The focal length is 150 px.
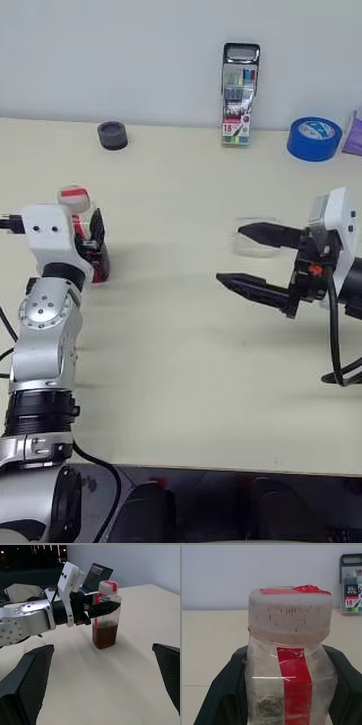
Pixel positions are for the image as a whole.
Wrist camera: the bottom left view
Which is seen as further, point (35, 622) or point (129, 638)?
point (129, 638)

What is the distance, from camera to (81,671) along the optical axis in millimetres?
308

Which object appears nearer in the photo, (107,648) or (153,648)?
(153,648)

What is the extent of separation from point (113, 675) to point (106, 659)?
1.85 inches

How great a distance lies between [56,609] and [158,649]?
0.221m

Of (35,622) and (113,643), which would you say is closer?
(35,622)

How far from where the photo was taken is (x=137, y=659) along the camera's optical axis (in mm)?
339

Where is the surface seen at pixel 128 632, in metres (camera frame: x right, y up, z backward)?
(0.111, 0.007, -0.431)

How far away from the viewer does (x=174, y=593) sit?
734mm

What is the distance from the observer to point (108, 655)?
35.2 centimetres

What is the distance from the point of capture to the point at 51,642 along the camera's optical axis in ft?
1.284

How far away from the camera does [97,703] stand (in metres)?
0.249

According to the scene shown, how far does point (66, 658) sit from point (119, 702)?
0.148 m

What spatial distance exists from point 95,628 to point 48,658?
0.269 meters

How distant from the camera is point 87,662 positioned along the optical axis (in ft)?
1.087

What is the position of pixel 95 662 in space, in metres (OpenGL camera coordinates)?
(0.011, -0.061, -0.332)

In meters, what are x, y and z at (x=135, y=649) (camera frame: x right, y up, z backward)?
(0.112, -0.036, -0.369)

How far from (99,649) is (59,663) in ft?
0.343

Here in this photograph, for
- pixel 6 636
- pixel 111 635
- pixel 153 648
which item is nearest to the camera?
pixel 153 648

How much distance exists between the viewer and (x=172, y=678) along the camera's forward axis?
0.080 meters

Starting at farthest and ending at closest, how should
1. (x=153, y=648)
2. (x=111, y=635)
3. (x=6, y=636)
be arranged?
1. (x=111, y=635)
2. (x=6, y=636)
3. (x=153, y=648)

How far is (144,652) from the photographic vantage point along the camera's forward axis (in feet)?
1.184
